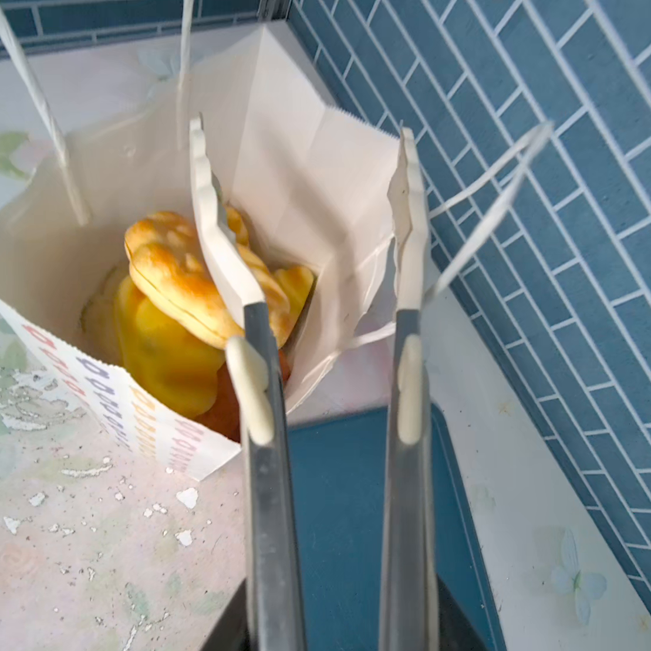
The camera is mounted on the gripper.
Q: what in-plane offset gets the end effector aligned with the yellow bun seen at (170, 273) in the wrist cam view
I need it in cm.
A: 8.0 left, 3.8 up
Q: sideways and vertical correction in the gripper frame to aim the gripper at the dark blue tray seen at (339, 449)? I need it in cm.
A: 0.9 right, 20.7 down
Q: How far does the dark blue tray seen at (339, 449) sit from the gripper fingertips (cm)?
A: 38.0
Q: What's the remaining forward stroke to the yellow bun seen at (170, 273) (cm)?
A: 13.5
